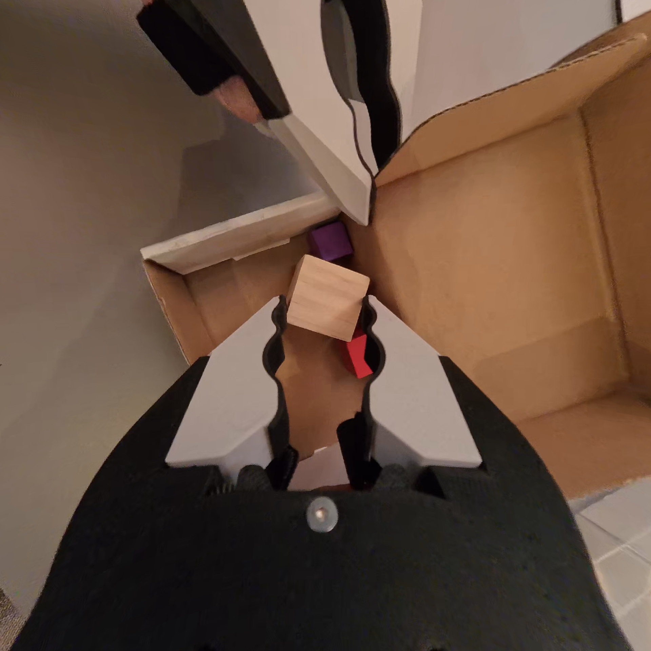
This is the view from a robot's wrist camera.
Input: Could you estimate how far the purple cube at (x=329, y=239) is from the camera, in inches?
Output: 6.5 in.
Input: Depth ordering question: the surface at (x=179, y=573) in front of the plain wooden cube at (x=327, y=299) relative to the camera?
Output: Yes.
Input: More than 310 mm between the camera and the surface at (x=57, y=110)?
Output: No.
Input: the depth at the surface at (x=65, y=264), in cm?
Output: 15.5 cm.
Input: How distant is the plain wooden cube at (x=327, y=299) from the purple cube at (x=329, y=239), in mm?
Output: 41 mm.
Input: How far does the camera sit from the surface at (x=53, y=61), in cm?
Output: 14.5 cm.
